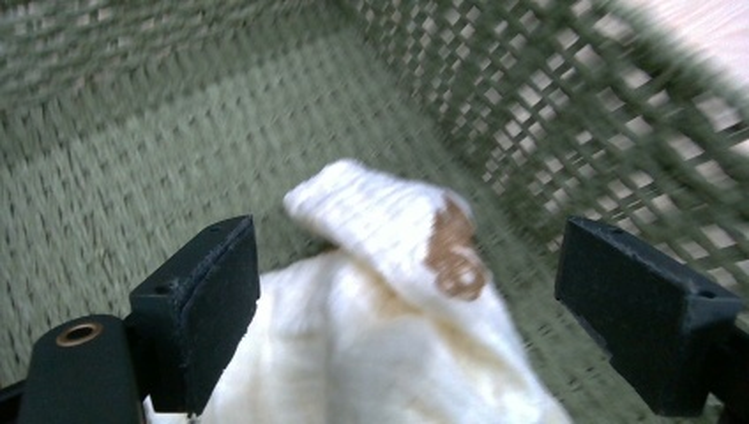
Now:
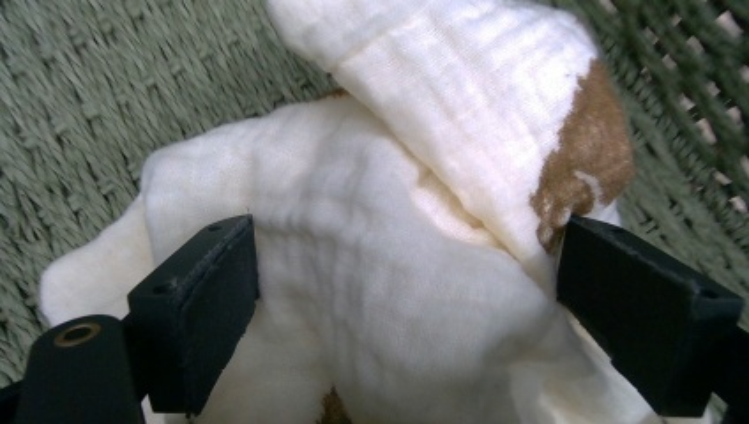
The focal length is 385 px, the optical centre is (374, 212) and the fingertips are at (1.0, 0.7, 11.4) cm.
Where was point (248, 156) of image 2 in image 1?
[274, 292]
